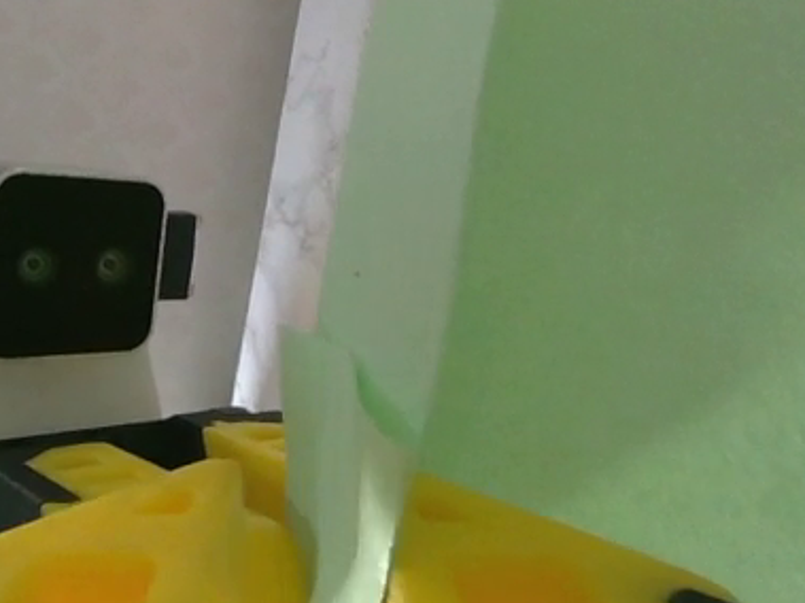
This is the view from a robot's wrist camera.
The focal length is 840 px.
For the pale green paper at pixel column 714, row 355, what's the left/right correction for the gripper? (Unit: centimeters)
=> right 10
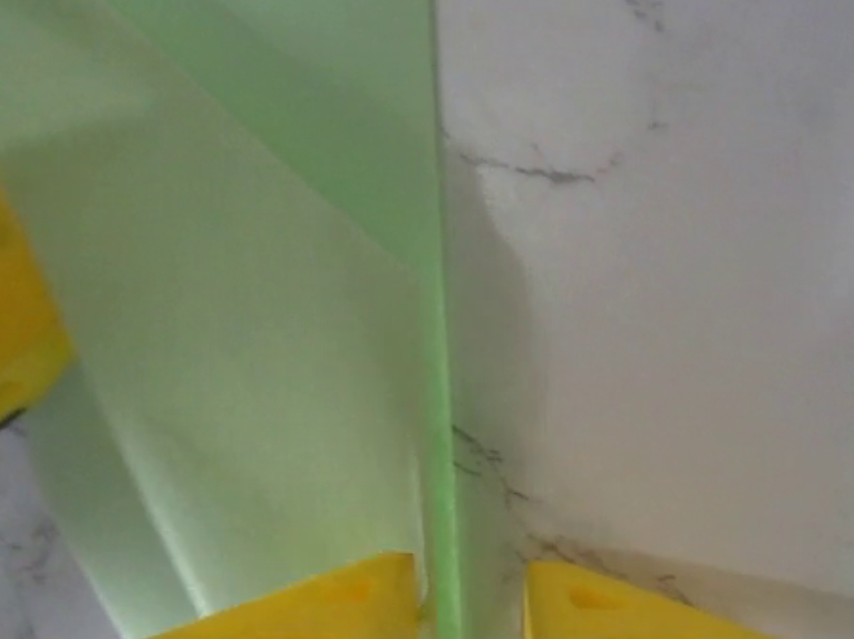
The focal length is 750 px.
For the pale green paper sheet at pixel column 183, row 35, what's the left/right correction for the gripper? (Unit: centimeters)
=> left 5
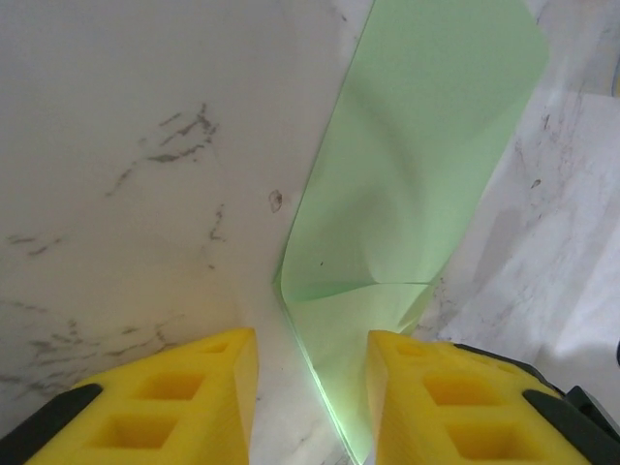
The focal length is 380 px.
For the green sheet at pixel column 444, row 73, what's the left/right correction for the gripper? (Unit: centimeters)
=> right 4
